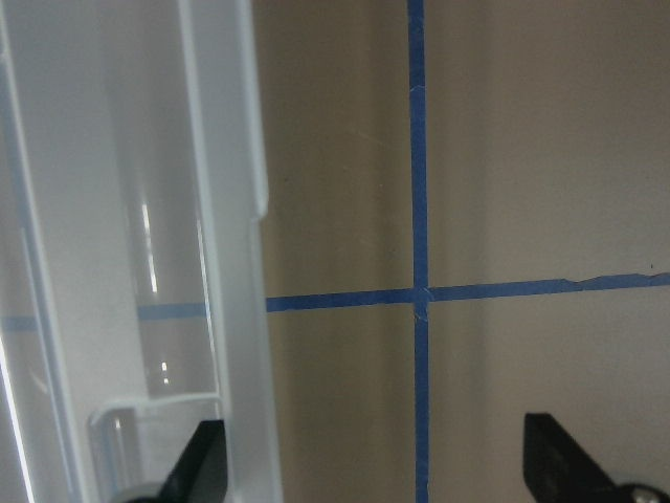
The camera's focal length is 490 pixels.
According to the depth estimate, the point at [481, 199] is 320 millimetres from the camera.
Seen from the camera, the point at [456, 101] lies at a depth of 306 millimetres.
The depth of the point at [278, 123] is 302 millimetres.
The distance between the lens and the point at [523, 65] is 305 millimetres.
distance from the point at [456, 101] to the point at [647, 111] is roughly 127 millimetres
